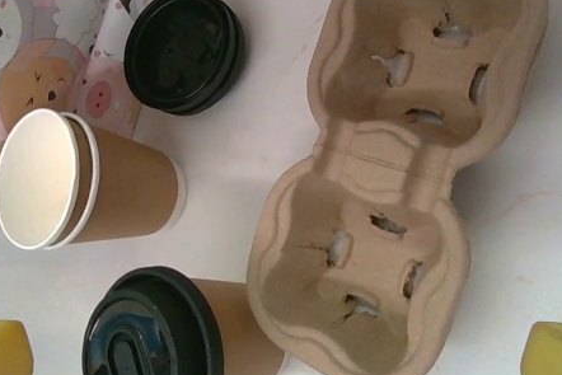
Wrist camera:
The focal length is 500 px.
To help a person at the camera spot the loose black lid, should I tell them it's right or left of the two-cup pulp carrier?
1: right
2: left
2
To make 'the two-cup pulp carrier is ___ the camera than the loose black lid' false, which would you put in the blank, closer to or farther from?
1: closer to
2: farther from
2
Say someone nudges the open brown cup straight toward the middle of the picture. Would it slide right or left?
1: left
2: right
2
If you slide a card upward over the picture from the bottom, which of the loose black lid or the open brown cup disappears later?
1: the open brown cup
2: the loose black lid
2
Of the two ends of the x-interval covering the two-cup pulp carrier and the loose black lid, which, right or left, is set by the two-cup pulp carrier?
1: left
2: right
2
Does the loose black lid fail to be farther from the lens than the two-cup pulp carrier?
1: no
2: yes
1
